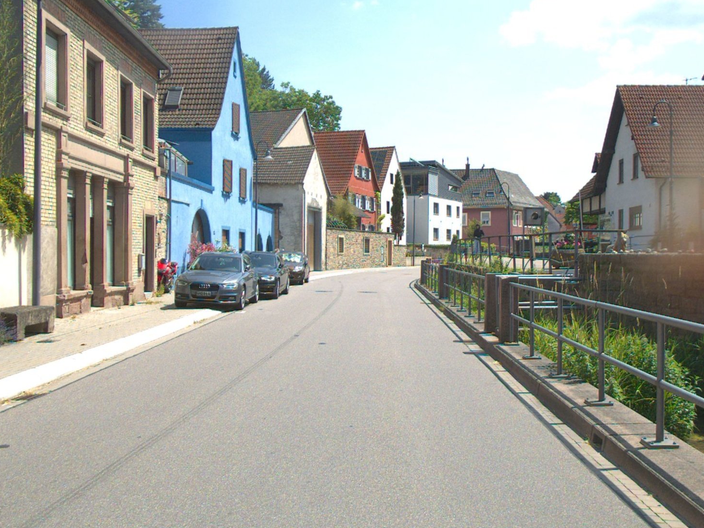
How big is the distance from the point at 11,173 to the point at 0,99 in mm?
1324

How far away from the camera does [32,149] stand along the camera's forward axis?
15447 millimetres

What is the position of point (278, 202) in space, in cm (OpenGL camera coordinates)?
(-471, 380, -5030)

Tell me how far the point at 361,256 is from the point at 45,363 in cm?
5279

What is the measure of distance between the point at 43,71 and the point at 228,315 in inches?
273

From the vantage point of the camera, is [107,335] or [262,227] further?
[262,227]

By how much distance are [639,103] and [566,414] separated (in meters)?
36.7

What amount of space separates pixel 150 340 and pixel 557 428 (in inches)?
333

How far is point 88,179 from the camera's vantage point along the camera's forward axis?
733 inches

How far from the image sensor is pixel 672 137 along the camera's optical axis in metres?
39.2

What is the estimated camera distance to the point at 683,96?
4151cm

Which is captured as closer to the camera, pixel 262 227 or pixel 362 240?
pixel 262 227

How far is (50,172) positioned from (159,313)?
4.65 metres

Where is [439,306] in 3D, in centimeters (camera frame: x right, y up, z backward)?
(271, -126, -2396)

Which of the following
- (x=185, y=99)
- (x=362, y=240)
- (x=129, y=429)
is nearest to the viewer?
(x=129, y=429)

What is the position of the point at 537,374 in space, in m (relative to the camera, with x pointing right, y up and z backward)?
(2.38, -1.35, -9.94)

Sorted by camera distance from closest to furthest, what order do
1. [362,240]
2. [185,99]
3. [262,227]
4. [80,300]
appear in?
[80,300]
[185,99]
[262,227]
[362,240]

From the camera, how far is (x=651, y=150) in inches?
1500

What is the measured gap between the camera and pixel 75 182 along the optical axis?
1852 cm

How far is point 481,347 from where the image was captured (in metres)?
14.0

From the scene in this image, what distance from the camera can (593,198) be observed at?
5135 cm

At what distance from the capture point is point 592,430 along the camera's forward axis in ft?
23.7

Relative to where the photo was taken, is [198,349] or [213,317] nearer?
[198,349]
